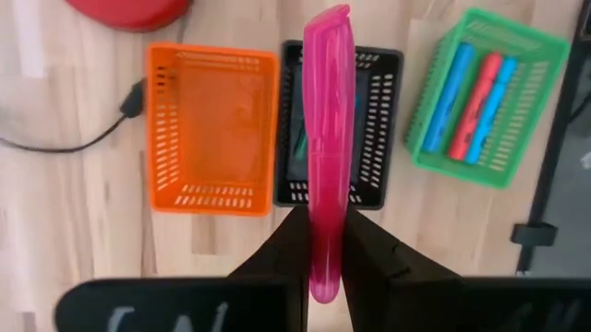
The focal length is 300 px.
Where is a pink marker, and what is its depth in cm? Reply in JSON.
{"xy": [329, 46], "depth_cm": 7.4}
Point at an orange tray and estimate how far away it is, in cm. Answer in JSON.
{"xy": [212, 83], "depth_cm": 31.0}
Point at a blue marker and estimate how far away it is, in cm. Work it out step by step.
Pixel: (464, 53)
Opposite edges: (427, 151), (467, 44)
Size in pixels = √((467 - 427)² + (151 - 44)²) = 114 px
True size ≈ 11.8 cm
Depth = focal length × true size / size in pixels = 300 × 11.8 / 114 = 31.1 cm
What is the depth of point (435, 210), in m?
0.371
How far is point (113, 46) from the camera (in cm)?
29.5
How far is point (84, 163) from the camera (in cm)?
31.9
